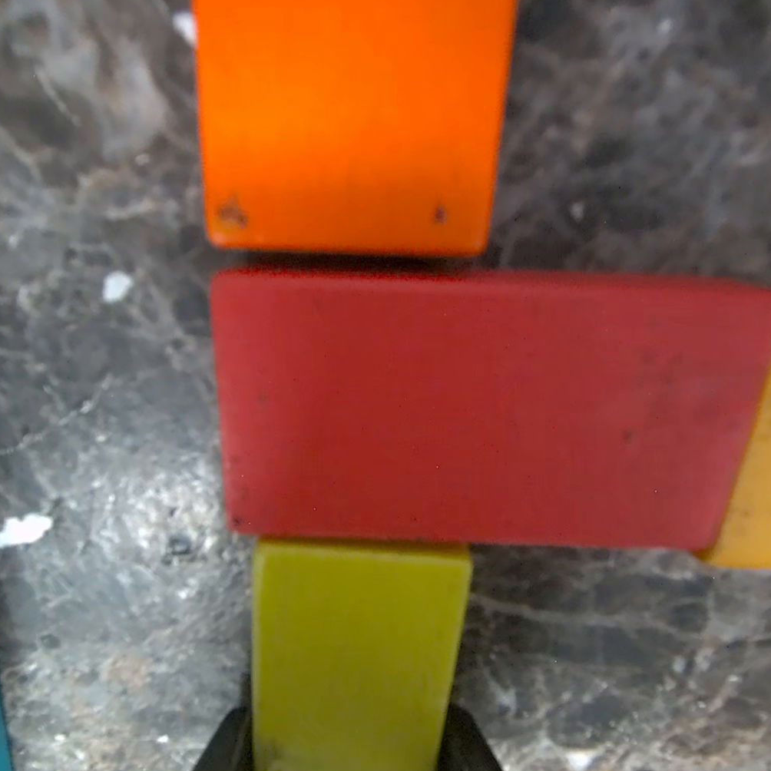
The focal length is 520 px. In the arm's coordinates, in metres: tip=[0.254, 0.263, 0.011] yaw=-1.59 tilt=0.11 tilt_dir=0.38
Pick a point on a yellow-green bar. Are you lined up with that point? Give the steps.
Yellow-green bar: at (357, 645)
Going straight down, the gripper lands at: (344, 723)
Error right in the picture ≈ 0.001 m
Error up in the picture ≈ 0.029 m
Picture right, in the arm's axes = (cos(yaw), sin(yaw)) = (cos(-1.59), sin(-1.59)) = (-0.019, -1.000)
Picture up, in the arm's axes = (-sin(yaw), cos(yaw)) = (1.000, -0.019)
Move = error right · picture right + error up · picture up = 0.001 · (-0.019, -1.000) + 0.029 · (1.000, -0.019) = (0.029, -0.002) m
Goal = tip + move = (0.254, 0.263) + (0.029, -0.002) = (0.283, 0.261) m
Distance to move = √(0.029² + (-0.002)²) = 0.029 m
Lined up (within 0.02 m)? 0.029 ≥ 0.02, so no
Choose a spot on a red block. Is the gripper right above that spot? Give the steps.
Red block: at (489, 408)
Going straight down, the gripper lands at: (344, 723)
Error right in the picture ≈ 0.017 m
Error up in the picture ≈ 0.062 m
Picture right, in the arm's axes = (cos(yaw), sin(yaw)) = (cos(-1.59), sin(-1.59)) = (-0.019, -1.000)
Picture up, in the arm's axes = (-sin(yaw), cos(yaw)) = (1.000, -0.019)
Move = error right · picture right + error up · picture up = 0.017 · (-0.019, -1.000) + 0.062 · (1.000, -0.019) = (0.062, -0.018) m
Goal = tip + move = (0.254, 0.263) + (0.062, -0.018) = (0.316, 0.245) m
Distance to move = √(0.062² + (-0.018)²) = 0.065 m
Lined up (within 0.02 m)? 0.065 ≥ 0.02, so no
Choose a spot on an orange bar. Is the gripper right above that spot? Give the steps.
Orange bar: at (349, 103)
Going straight down, the gripper lands at: (344, 723)
Error right in the picture ≈ 0.000 m
Error up in the picture ≈ 0.091 m
Picture right, in the arm's axes = (cos(yaw), sin(yaw)) = (cos(-1.59), sin(-1.59)) = (-0.019, -1.000)
Picture up, in the arm's axes = (-sin(yaw), cos(yaw)) = (1.000, -0.019)
Move = error right · picture right + error up · picture up = 0.000 · (-0.019, -1.000) + 0.091 · (1.000, -0.019) = (0.091, -0.002) m
Goal = tip + move = (0.254, 0.263) + (0.091, -0.002) = (0.345, 0.261) m
Distance to move = √(0.091² + (-0.002)²) = 0.091 m
Lined up (within 0.02 m)? 0.091 ≥ 0.02, so no
